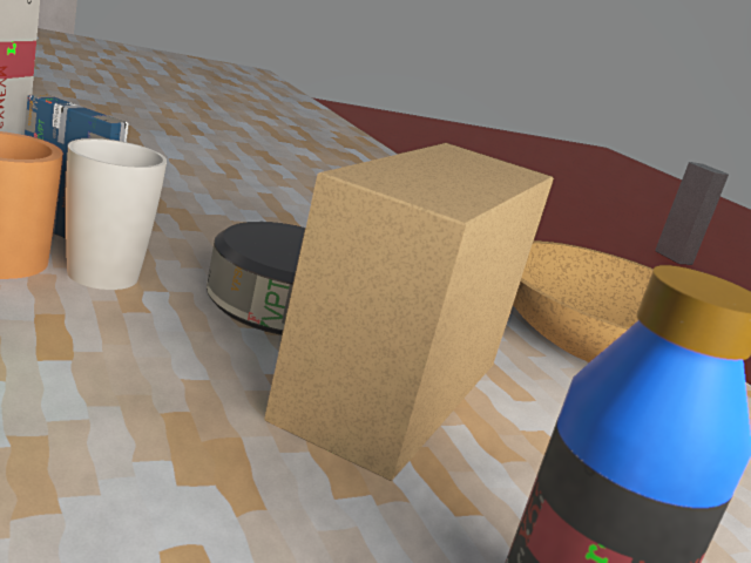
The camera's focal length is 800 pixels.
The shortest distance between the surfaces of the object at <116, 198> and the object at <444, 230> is 4.5 inches.
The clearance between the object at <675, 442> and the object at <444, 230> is 2.5 inches.
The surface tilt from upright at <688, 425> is 26 degrees.
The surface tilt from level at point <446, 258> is 90 degrees.
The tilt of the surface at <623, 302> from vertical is 51 degrees.
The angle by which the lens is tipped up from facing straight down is 70 degrees.
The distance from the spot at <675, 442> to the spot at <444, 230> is 4.4 inches.
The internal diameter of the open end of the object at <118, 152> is 1.7 inches.
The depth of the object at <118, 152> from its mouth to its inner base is 2.6 inches.
